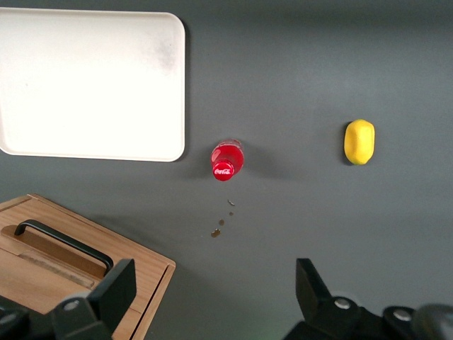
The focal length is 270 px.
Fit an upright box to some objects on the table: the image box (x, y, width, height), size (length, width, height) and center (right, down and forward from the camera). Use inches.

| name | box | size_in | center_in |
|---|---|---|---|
| red Coca-Cola bottle | [211, 139, 33, 42] | [1.7, 1.6, 7.3] | [0.2, -1.1, 17.5] |
| yellow block | [344, 119, 31, 46] | [3.1, 1.7, 1.9] | [9.5, -2.1, 19.6] |

